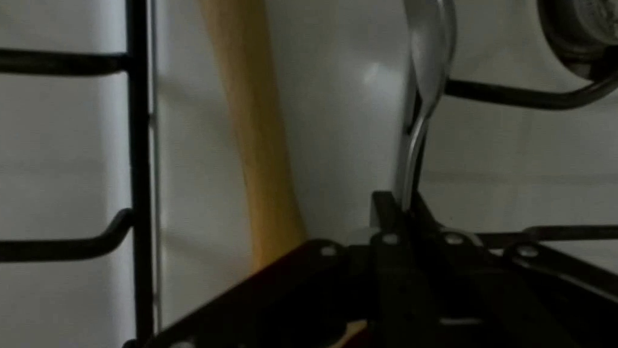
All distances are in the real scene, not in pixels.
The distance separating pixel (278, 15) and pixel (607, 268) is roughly 243 millimetres.
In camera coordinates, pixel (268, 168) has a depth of 162 millimetres.
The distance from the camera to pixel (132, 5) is 153 millimetres.
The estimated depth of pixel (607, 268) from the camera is 262 millimetres.
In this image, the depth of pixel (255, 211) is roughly 166 millimetres.
